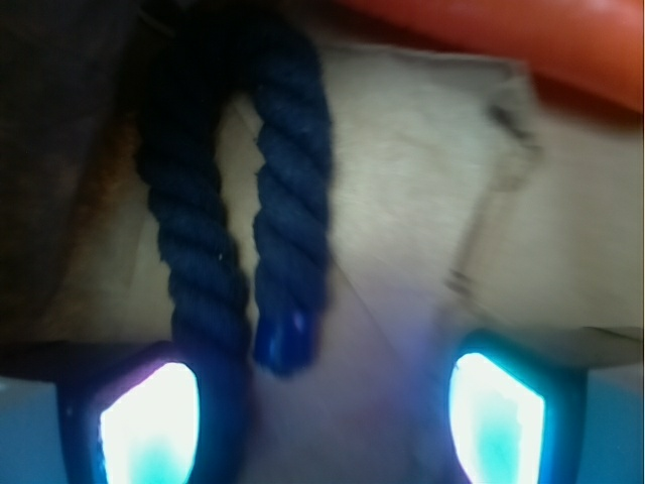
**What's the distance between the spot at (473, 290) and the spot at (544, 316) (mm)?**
17 millimeters.

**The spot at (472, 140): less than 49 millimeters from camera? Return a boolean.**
False

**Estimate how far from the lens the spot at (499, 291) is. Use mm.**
76 millimeters.

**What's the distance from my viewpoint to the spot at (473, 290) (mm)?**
77 millimeters.

